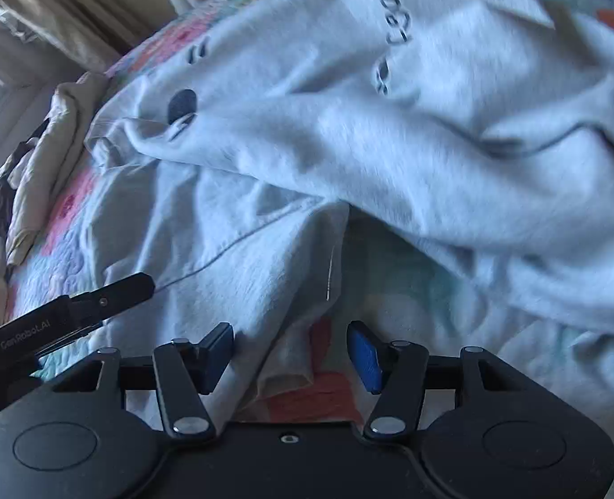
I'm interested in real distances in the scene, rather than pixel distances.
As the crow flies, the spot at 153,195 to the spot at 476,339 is 276 mm.
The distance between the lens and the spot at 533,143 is 145 mm.
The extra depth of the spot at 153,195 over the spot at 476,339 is 150 mm.
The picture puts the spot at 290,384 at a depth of 139 mm.
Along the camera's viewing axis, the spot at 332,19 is 229 mm out.
